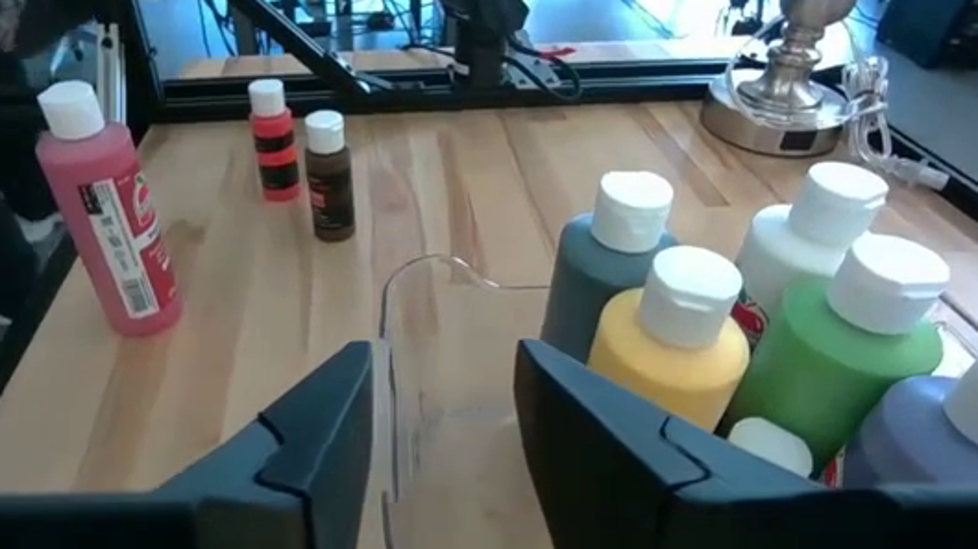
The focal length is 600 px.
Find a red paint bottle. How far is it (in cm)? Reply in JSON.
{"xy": [274, 134], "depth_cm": 48.4}
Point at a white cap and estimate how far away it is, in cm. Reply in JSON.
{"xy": [890, 281], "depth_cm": 18.8}
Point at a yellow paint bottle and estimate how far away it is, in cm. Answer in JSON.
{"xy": [672, 344], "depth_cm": 19.5}
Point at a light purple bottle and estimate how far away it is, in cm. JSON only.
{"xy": [923, 442], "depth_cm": 17.2}
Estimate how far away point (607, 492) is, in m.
0.071
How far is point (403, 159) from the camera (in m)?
0.577
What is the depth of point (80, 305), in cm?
42.7
